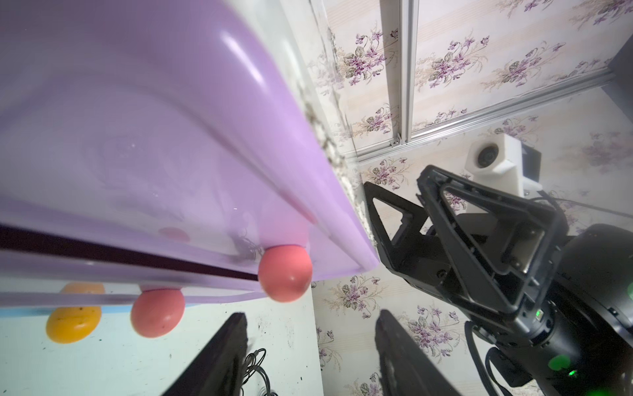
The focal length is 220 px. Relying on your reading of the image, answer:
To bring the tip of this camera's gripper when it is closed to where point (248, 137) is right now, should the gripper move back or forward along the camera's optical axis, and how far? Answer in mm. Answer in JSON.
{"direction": "back", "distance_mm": 53}

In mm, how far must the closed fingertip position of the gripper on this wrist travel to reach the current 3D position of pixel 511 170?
176

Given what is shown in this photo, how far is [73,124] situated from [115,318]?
22.9 centimetres

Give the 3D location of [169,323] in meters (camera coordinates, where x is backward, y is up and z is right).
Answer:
(-0.114, -0.061, -0.073)

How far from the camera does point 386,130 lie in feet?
2.401

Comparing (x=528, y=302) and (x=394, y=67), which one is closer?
(x=528, y=302)

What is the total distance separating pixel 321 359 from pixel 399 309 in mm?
265

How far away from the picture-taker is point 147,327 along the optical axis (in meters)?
0.108

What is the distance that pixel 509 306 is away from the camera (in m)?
0.120

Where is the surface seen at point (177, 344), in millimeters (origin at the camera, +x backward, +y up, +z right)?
(-237, -149, -144)

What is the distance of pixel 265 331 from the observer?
38.9cm

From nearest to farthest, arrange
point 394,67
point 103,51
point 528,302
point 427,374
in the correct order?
point 103,51, point 427,374, point 528,302, point 394,67

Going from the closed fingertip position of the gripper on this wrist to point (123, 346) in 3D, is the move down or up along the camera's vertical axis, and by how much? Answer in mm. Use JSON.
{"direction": "down", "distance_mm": 72}

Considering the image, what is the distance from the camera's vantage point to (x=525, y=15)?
18.83 inches

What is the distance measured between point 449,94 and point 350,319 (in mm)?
677

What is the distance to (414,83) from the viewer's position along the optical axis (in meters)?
0.591

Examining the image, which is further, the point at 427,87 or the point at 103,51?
the point at 427,87

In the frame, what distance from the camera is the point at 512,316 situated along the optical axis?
0.121 m

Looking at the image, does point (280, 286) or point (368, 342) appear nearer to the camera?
point (280, 286)

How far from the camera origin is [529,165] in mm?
167

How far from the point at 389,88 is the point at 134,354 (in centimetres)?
67.2

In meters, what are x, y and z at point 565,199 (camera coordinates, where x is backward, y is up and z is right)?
(-0.582, -0.009, 0.666)

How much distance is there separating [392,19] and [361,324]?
2.336 feet

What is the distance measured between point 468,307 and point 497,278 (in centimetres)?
2.8

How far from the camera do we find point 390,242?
20.0 centimetres

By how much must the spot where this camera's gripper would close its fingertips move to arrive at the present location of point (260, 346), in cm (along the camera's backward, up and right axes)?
(-27.1, -18.3, -8.5)

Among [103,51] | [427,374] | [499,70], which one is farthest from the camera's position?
[499,70]
